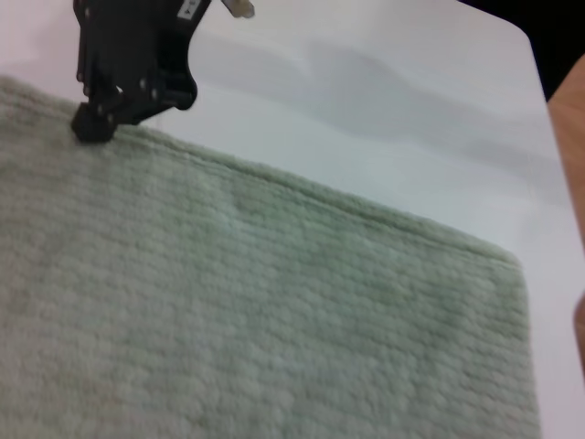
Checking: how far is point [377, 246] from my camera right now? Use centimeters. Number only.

33.2

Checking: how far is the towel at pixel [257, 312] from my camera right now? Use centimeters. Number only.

28.0

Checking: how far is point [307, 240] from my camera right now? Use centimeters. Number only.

32.0

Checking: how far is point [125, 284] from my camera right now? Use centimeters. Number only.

26.7

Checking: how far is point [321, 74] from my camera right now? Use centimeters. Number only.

44.0

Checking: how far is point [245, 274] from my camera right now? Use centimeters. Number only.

29.2

